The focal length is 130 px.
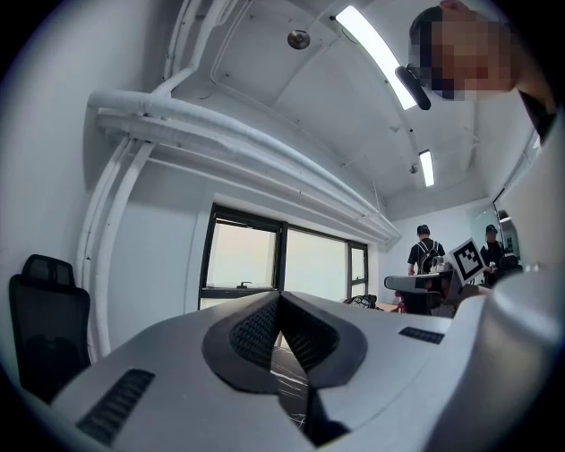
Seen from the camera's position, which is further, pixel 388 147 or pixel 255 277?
pixel 388 147

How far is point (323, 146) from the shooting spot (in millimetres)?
2137

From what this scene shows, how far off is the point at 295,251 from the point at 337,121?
2165 millimetres

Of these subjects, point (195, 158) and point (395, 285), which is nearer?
point (395, 285)

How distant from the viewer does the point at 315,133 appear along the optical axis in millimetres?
2055

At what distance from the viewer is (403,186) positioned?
3.049 m

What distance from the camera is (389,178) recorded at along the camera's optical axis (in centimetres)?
285.6

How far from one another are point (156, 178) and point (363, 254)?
13.100ft

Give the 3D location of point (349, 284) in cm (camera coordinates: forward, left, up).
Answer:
(246.1, -135.4, -117.1)

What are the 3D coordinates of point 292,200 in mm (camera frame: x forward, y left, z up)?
(1602, -118, 300)

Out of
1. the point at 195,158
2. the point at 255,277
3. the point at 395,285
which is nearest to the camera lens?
the point at 395,285

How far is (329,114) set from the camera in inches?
66.07

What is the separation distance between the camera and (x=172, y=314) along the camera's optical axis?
70.7 cm

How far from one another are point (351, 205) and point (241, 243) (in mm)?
1524

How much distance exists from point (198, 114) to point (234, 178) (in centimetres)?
67.6

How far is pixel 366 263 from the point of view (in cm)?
306.8

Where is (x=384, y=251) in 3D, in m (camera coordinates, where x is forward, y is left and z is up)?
(3.359, -2.935, -0.745)

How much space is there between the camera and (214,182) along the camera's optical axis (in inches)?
43.69

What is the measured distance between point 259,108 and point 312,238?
2036mm

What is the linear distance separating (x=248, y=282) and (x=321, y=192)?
1.291 m

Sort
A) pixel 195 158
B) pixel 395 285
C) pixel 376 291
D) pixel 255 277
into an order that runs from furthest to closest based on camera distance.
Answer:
pixel 376 291
pixel 255 277
pixel 195 158
pixel 395 285

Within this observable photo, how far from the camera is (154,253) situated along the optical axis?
739 millimetres

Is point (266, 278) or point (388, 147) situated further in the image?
point (388, 147)
